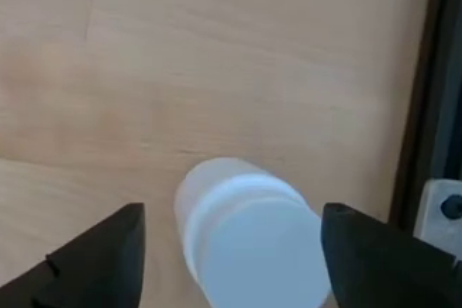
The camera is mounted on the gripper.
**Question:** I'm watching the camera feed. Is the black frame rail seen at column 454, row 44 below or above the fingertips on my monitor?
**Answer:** Above.

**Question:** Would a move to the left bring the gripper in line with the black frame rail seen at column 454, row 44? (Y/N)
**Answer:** N.

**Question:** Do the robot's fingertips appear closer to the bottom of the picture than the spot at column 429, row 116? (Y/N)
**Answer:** Y.

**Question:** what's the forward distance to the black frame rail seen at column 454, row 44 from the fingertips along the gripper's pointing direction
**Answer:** Around 8.0 centimetres.

